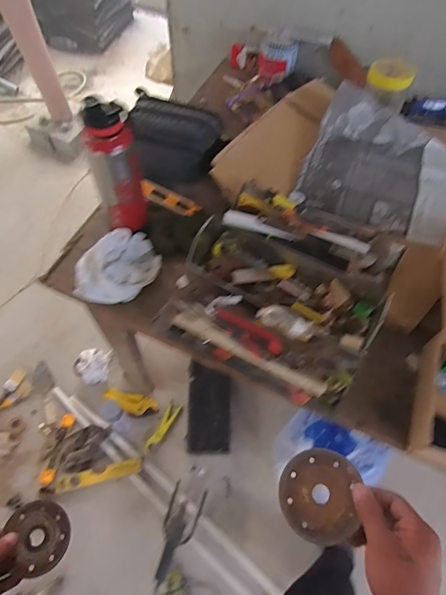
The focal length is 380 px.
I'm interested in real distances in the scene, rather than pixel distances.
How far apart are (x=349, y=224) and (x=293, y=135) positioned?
26.5cm

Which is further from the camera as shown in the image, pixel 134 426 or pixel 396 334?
pixel 134 426

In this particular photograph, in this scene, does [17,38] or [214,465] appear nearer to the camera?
[214,465]

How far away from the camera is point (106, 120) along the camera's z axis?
61.9 centimetres

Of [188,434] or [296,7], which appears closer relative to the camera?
[296,7]

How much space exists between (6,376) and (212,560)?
1143mm

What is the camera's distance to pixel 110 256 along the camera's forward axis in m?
0.76

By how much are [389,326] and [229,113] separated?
0.73 m

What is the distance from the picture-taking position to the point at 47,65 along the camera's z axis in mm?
1937

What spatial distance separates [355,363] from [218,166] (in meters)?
0.54

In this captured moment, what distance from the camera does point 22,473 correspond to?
4.787 ft

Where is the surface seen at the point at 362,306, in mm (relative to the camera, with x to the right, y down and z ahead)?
(278, 17, 749)

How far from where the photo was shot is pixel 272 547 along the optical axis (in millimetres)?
1271

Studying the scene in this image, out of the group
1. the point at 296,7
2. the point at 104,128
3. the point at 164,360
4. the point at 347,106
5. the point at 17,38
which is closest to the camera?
the point at 104,128

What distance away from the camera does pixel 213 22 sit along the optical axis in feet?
3.99

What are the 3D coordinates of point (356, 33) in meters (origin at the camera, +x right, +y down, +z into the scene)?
(0.379, -0.748, 1.062)

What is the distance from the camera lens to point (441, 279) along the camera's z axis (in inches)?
30.21

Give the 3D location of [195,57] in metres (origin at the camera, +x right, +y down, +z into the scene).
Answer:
(-0.099, -0.850, 1.330)

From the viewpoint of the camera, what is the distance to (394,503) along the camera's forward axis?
40.9 cm

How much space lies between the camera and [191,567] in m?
1.25

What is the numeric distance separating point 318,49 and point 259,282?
2.591 feet

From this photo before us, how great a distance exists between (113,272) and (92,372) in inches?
32.31

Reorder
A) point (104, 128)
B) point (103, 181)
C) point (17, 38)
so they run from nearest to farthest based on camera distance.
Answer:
point (104, 128), point (103, 181), point (17, 38)
